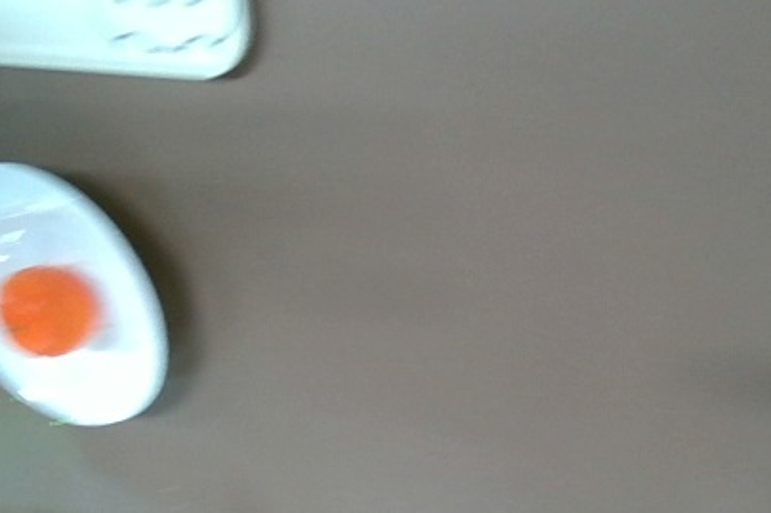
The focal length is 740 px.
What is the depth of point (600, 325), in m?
0.46
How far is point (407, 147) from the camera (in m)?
0.46
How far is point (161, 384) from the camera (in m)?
0.63
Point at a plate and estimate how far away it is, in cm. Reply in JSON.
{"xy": [96, 384], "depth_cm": 63.1}
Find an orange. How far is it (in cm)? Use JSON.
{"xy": [48, 313], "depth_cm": 57.3}
